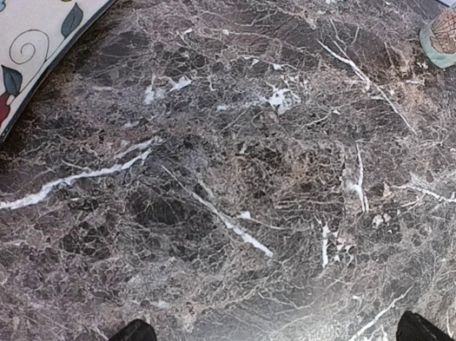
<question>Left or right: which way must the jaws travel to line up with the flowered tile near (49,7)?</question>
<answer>left</answer>
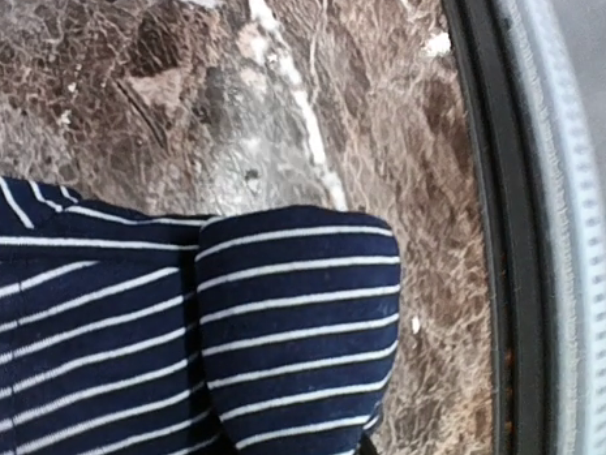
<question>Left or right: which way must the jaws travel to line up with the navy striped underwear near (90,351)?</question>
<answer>left</answer>
